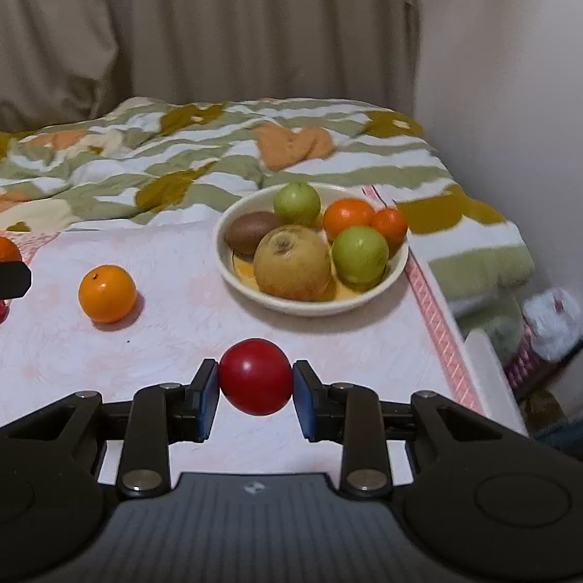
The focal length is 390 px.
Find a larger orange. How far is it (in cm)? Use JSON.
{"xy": [108, 294], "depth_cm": 34.0}
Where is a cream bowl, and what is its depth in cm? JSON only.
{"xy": [394, 276], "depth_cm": 33.3}
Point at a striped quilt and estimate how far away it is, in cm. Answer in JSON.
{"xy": [155, 168], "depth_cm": 96.7}
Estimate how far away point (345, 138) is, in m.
0.997
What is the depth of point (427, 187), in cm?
80.3
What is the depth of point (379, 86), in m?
1.373
